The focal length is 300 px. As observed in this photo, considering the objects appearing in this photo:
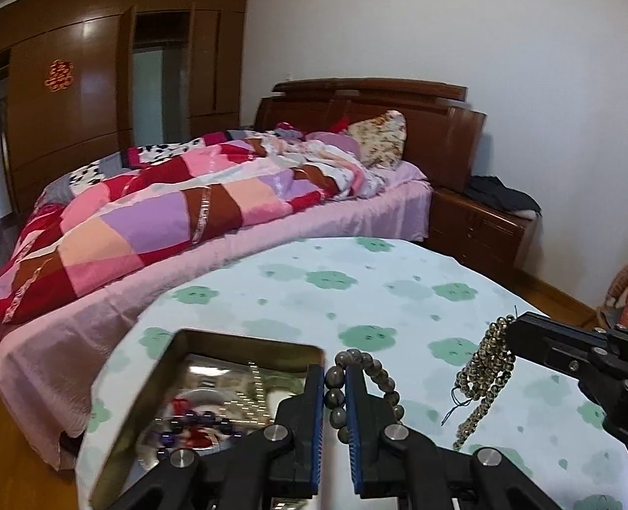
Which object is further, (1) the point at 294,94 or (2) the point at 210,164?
(1) the point at 294,94

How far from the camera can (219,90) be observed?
2.966 m

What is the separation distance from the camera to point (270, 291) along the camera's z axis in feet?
1.342

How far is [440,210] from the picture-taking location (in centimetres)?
148.6

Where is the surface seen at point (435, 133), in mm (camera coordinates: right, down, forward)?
(660, -705, 1518)

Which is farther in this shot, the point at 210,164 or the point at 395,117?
the point at 395,117

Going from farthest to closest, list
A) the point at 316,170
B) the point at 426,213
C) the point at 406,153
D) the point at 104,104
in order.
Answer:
the point at 104,104 → the point at 406,153 → the point at 426,213 → the point at 316,170

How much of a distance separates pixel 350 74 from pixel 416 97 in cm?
71.7

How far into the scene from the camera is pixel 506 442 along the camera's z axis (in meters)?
0.199

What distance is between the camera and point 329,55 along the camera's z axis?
214.2 centimetres

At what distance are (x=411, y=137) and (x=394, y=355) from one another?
161.2cm

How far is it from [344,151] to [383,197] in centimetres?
35.0

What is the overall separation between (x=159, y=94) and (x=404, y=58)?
3.024m

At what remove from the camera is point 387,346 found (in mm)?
323

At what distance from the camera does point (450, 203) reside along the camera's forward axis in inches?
56.65

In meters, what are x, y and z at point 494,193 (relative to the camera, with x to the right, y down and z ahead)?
(0.935, -0.354, 1.378)

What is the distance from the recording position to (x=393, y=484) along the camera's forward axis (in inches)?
2.28

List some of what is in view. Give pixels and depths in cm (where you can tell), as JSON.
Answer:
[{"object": "patchwork quilt", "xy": [180, 211], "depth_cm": 82.8}, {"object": "brown bead bracelet", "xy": [379, 378]}, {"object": "open tin box", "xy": [229, 343], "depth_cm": 27.6}, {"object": "dark purple bead bracelet", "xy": [189, 421]}, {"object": "wooden nightstand", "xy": [481, 230], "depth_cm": 133.2}, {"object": "bunched gold bead necklace", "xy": [486, 373]}]
